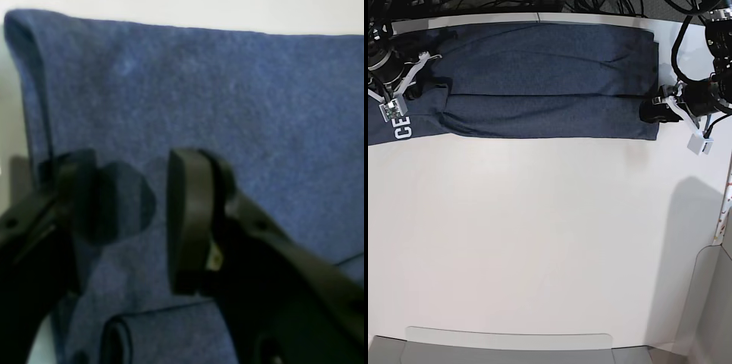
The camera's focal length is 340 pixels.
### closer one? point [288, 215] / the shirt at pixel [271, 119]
shirt at pixel [271, 119]

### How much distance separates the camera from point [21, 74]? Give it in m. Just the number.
0.112

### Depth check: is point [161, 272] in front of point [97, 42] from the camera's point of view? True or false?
False

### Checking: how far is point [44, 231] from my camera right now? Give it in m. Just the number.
0.081

